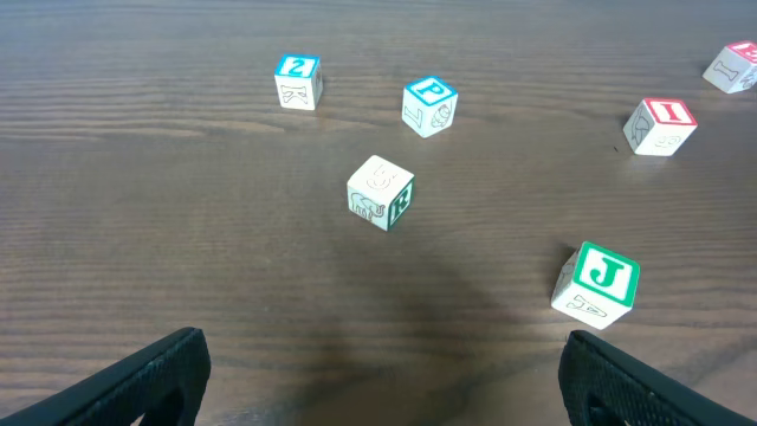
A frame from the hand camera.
TCP to the block @ column 595, row 289 along tool axis (cm):
8.5
the block @ column 595, row 289 sideways correction (cm; positive means right):
+10.8
